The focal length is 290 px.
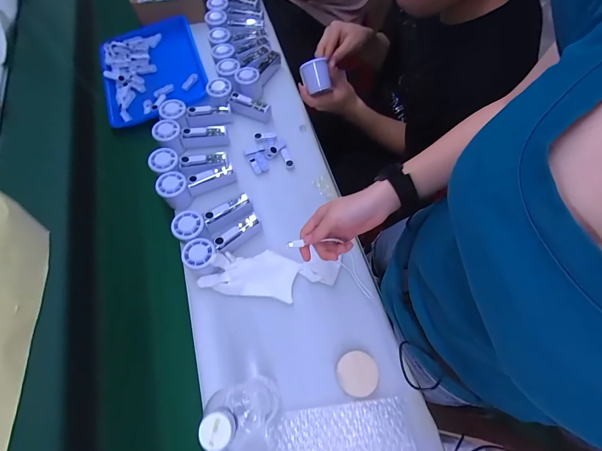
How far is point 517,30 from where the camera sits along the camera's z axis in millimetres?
530

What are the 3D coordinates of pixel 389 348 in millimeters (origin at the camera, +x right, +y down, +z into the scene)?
(148, 206, 492)

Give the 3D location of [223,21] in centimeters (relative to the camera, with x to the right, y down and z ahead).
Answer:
(-20.5, -54.3, 78.8)

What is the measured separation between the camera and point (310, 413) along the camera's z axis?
1.472 feet

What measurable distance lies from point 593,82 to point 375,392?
450 mm

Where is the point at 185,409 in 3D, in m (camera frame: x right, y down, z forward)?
(-0.290, 0.460, 0.734)

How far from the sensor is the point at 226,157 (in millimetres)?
637

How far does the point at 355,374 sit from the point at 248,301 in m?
0.211

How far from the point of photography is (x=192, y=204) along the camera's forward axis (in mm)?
614

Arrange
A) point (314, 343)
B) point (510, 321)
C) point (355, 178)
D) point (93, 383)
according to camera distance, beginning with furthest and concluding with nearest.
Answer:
point (355, 178) > point (93, 383) > point (314, 343) > point (510, 321)

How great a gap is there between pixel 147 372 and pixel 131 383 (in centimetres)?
3.9

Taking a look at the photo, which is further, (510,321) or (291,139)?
(291,139)

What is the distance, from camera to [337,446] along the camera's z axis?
1.381 feet

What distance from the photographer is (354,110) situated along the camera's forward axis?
0.698 meters

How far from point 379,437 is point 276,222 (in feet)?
1.459

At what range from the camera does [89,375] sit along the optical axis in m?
0.668

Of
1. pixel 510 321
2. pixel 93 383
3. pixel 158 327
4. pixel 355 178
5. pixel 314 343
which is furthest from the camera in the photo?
pixel 355 178

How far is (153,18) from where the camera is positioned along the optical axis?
2.746ft

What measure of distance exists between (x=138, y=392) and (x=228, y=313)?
0.415 metres

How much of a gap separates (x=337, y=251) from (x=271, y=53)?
1.924ft

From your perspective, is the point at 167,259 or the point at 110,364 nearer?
the point at 110,364

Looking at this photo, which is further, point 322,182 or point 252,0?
point 252,0

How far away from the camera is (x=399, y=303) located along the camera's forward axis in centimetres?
40.4
